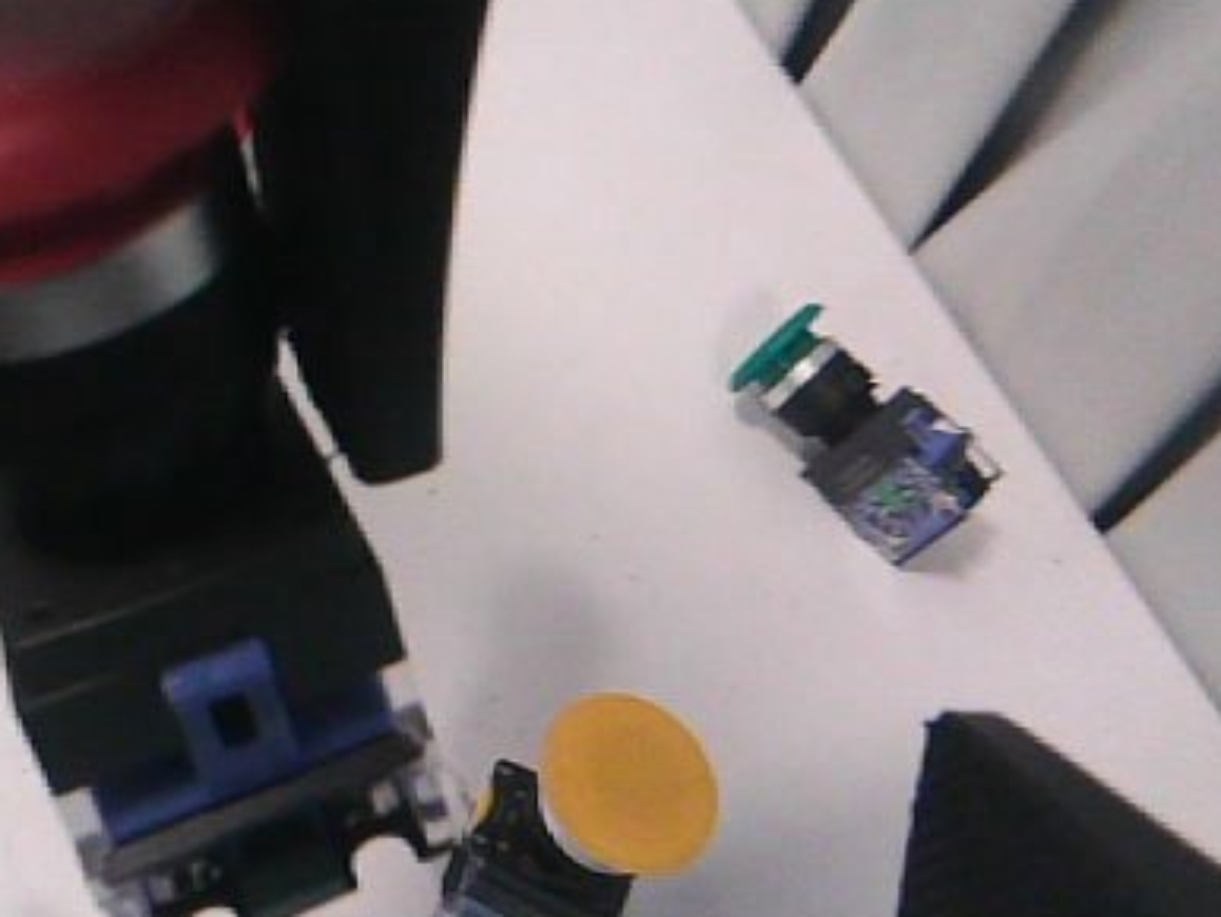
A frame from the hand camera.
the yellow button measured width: 3.8 cm
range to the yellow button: 32.3 cm
